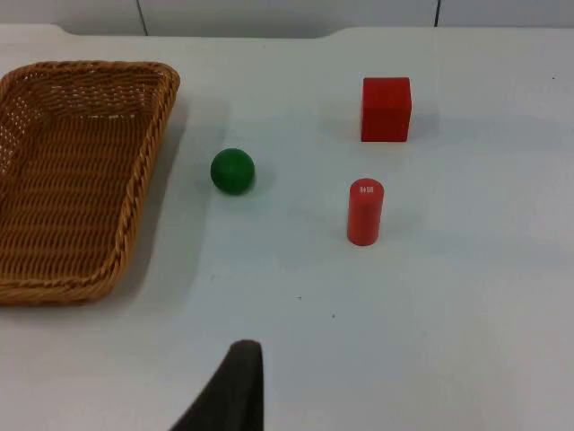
- From the camera's point of view, is the red cylinder near <365, 212> or the surface at <534, 399> farther away?
= red cylinder near <365, 212>
- Out of the surface at <540, 379> and the surface at <202, 32>, which one is the farther away?
= surface at <202, 32>
- How far away does the surface at <456, 74> sit from the point where this was shot in centimetres?
= 65.0
- Quick one: depth of the surface at <430, 303> in centimetres?
= 44.7
- Calculate the distance from the surface at <430, 303> to the surface at <202, 32>. Answer in centimetres.
= 53.7
- Estimate the distance between the camera and the surface at <117, 253>. Answer in centimetres.
= 42.8
- Checking: how far is the surface at <427, 245> from my camera right now in centimetres?
= 48.7
